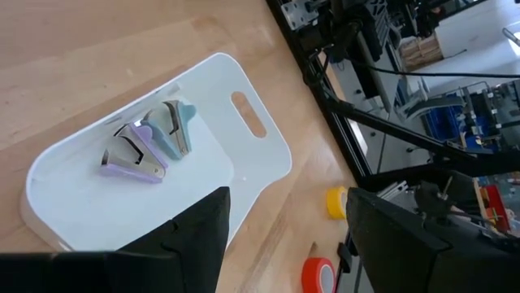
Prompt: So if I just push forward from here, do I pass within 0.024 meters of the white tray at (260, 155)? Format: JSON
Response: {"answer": false}

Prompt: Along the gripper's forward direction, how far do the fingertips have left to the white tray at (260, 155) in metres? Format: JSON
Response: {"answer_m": 0.183}

